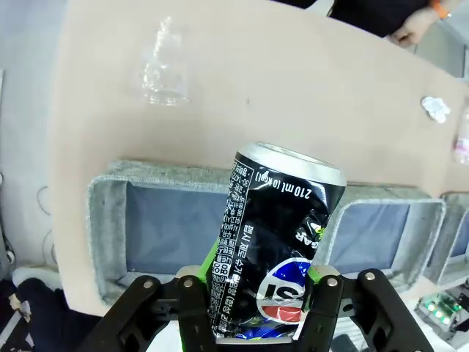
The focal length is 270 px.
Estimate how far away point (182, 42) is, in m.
0.355
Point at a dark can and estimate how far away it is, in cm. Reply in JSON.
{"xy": [286, 192], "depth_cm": 10.0}
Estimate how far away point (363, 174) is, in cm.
45.5
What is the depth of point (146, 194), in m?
0.396
